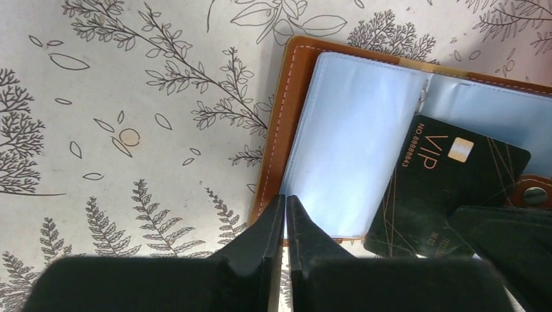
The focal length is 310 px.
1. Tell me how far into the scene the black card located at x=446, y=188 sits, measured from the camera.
15.6 cm
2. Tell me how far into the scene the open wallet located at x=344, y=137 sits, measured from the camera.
14.7 cm
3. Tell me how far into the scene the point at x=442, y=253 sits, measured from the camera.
16.5 cm
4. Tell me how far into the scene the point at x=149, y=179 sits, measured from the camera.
13.4 cm
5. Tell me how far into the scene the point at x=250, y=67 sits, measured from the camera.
13.0 cm
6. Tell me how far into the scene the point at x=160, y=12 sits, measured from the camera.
11.3 cm
